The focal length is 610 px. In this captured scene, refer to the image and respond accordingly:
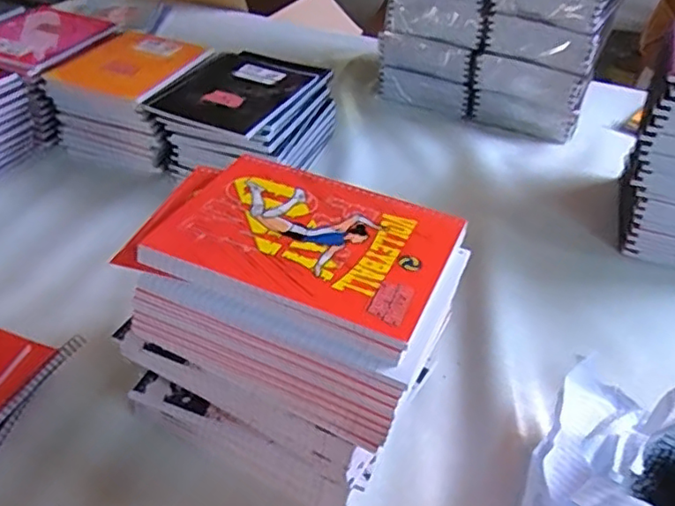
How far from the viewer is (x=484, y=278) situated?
27.13 inches

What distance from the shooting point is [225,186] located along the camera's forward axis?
490 millimetres

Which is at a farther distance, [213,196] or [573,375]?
[573,375]

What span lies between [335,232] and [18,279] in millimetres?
416

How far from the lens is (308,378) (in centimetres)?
39.6

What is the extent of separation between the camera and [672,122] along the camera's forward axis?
682 millimetres

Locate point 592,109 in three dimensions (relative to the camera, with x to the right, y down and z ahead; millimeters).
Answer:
(454, -256, 1110)

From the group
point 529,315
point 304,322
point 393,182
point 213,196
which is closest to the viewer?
point 304,322

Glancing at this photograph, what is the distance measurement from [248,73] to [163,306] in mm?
536

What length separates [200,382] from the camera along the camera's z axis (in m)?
0.443

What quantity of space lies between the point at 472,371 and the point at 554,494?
0.152m

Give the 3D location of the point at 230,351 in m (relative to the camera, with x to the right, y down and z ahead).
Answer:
(-0.074, 0.068, 0.419)

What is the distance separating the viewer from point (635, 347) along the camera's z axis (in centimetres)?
65.5

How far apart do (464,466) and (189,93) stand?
0.575 metres

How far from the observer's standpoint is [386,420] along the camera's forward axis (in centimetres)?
38.3

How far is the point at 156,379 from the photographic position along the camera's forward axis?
1.618 ft

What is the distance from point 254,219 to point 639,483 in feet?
1.250

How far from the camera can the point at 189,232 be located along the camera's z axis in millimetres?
438

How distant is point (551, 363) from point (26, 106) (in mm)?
749

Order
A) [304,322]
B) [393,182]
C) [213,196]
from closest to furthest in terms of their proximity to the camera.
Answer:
[304,322] < [213,196] < [393,182]

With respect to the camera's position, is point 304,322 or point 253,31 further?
point 253,31

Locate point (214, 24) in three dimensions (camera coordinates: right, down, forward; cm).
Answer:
(-27.8, -51.7, 136.3)
